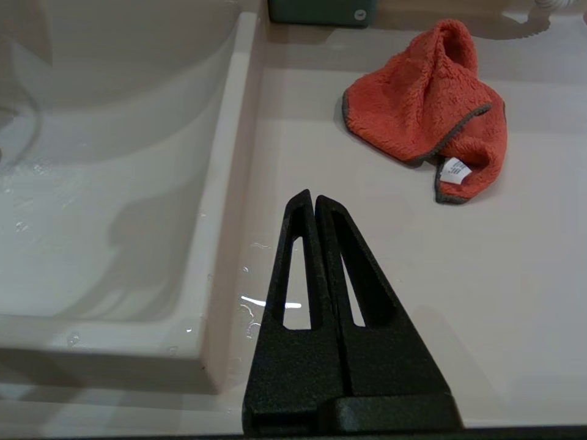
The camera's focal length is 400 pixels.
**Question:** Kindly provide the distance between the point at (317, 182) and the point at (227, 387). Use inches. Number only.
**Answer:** 6.1

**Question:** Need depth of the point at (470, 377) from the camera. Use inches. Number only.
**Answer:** 8.8

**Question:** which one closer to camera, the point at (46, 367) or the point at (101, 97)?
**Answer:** point at (46, 367)

